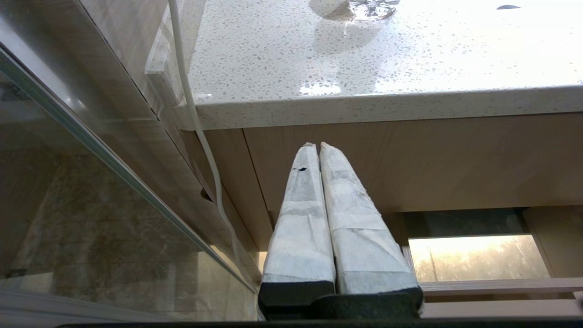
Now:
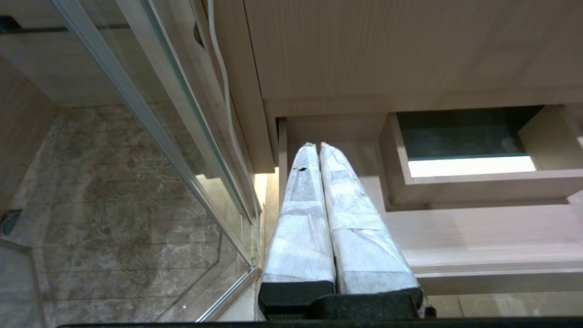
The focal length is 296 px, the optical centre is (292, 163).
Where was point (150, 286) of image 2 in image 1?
out of view
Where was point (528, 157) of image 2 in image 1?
[533, 240]
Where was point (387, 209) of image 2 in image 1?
hidden
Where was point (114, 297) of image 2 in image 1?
out of view
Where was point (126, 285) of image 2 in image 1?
out of view
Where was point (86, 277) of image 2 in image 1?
out of view
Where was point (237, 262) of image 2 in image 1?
out of view
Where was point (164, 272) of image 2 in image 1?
out of view
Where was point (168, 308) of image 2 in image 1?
out of view
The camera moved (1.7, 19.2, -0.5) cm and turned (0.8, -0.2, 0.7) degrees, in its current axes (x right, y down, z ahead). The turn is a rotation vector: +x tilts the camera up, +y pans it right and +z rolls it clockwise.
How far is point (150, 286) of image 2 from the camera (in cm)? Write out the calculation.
Same point in image 1: out of view, so can't triangulate
Estimated depth ≈ 71.5 cm
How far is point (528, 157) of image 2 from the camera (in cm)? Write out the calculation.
Same point in image 1: (533, 240)
Lens distortion: small
Corrected for the turn = (533, 240) rotated by (-0.8, 0.2, -0.7) degrees = (537, 242)
Parallax in y = 242 - 157 = 85 px
Pixels from centre = 242 - 163 = 79 px
Depth = (focal length * move down - pixels from centre * move ahead) / parallax = (296 * 19.2 - 79 * (-0.5)) / 85 = (5683.2 - (-39.5)) / 85 = 5722.7 / 85 = 67.3 cm
